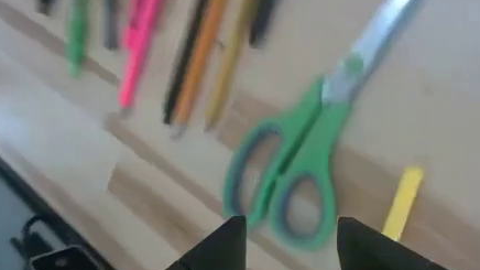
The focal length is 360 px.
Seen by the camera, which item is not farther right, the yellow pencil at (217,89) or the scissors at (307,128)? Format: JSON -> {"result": "the yellow pencil"}
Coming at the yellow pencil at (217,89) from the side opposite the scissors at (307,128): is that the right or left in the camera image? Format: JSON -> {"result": "left"}
